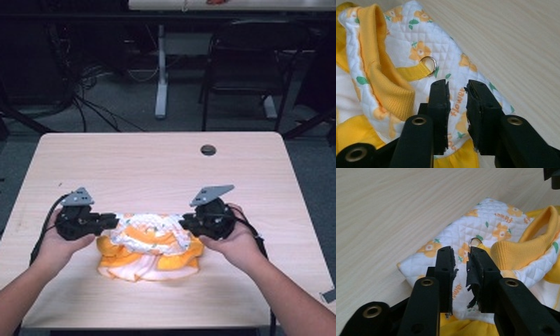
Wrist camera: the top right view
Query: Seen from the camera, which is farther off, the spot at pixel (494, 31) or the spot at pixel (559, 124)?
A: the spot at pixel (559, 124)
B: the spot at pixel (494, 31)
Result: B
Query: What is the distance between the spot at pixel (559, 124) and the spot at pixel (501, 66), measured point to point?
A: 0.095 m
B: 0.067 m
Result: A
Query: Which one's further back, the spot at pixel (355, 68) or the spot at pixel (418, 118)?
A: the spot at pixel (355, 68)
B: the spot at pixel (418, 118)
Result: A
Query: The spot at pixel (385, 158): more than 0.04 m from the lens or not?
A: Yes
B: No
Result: A
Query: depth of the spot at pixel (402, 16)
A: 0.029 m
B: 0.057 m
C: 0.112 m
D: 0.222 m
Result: D
